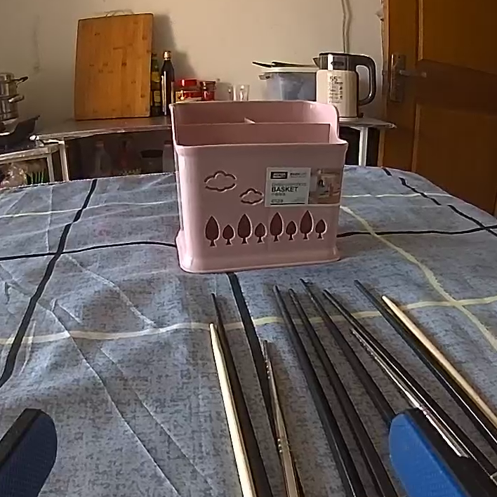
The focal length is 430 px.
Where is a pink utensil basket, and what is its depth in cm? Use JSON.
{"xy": [258, 168], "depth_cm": 34.4}
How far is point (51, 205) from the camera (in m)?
0.56
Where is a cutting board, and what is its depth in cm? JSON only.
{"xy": [114, 45], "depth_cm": 147.1}
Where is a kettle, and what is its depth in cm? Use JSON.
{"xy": [336, 80], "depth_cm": 126.8}
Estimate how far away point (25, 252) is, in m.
0.42
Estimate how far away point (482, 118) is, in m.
1.47
